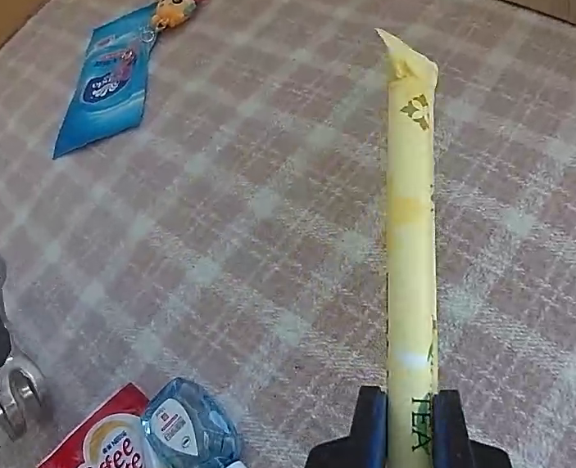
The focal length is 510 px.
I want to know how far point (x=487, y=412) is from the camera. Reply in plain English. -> Looks like 15.0 cm.
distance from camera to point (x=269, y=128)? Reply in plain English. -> About 24.2 cm.
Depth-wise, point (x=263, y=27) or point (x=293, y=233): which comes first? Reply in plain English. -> Point (x=293, y=233), it seems.
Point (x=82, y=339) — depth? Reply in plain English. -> I'd say 22.0 cm.
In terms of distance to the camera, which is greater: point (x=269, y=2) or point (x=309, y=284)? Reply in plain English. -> Point (x=269, y=2) is the farther one.
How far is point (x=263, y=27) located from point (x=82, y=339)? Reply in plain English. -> ~19.9 cm
